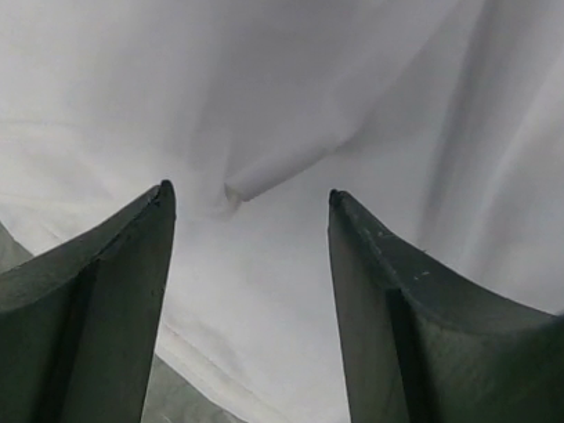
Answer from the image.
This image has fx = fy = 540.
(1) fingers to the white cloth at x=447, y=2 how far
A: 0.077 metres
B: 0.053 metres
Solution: A
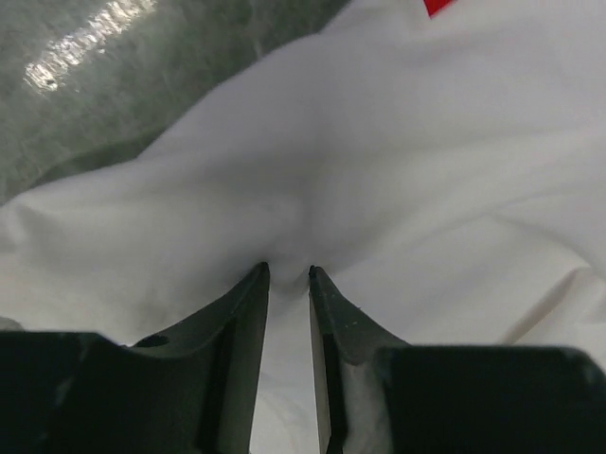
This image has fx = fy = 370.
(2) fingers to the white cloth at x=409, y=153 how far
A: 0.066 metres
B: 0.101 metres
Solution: A
